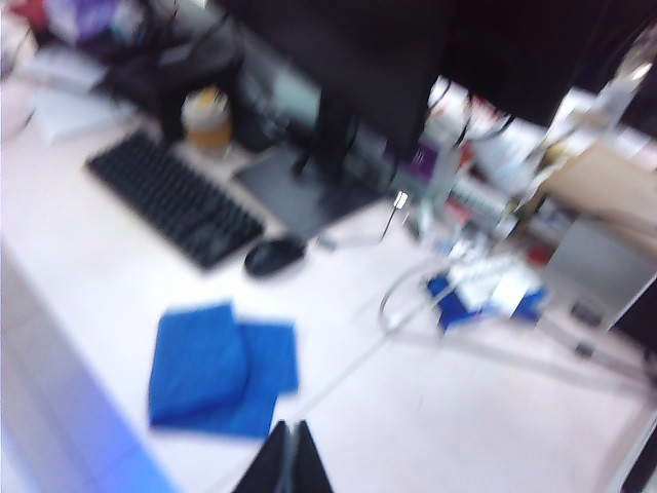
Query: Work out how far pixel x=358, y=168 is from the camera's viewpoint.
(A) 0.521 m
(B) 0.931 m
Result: B
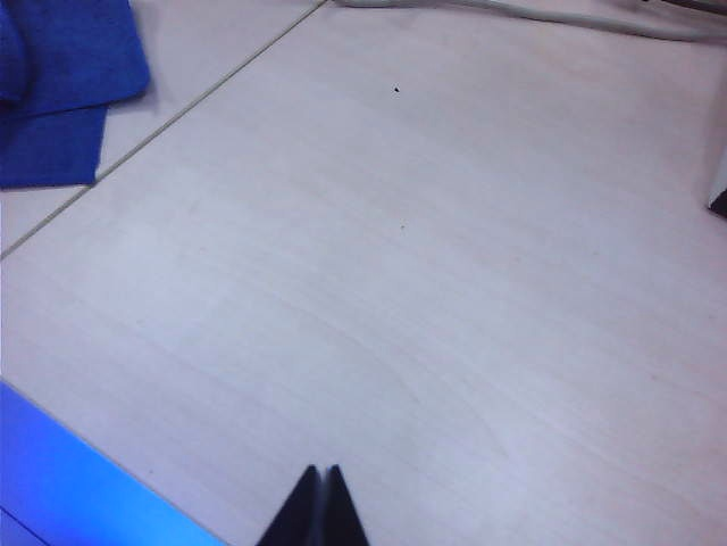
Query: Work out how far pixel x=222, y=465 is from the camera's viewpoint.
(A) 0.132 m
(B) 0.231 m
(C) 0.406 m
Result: B
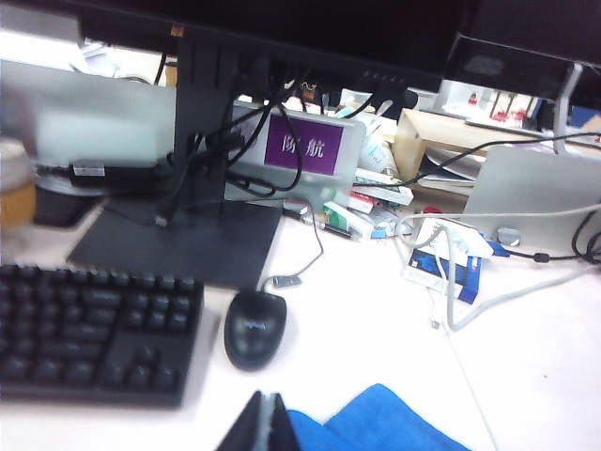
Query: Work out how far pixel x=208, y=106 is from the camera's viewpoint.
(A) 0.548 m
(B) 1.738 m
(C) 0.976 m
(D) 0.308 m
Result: A
